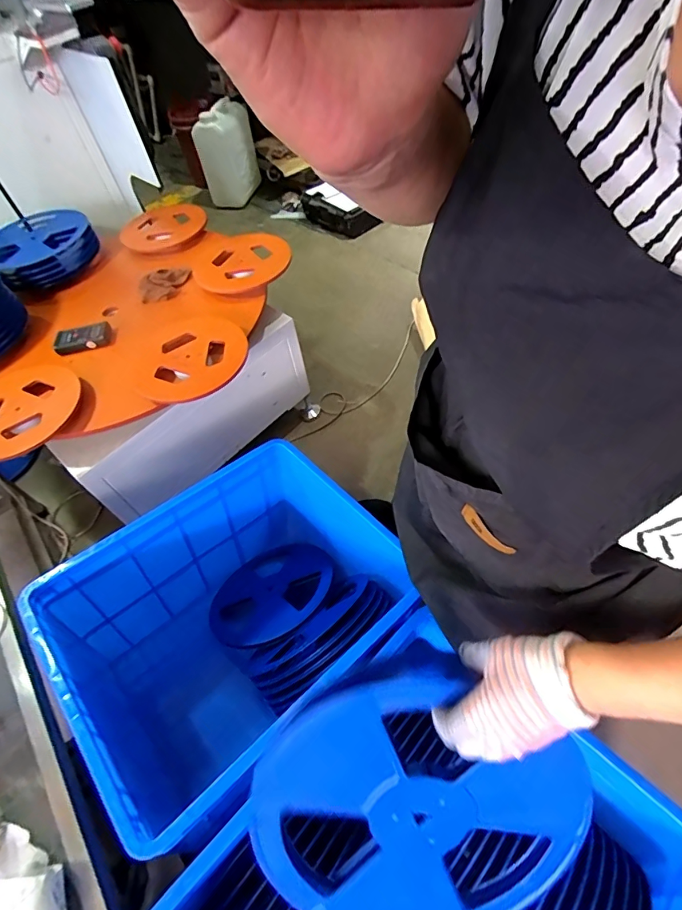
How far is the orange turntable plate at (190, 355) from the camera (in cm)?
104.3
